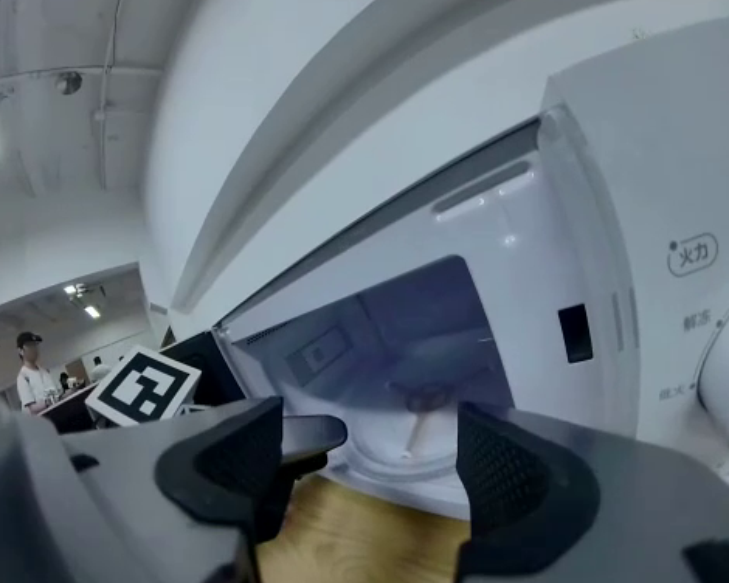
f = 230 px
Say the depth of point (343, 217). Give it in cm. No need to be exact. 67
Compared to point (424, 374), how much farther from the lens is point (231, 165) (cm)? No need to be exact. 33
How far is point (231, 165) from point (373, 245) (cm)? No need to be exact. 83
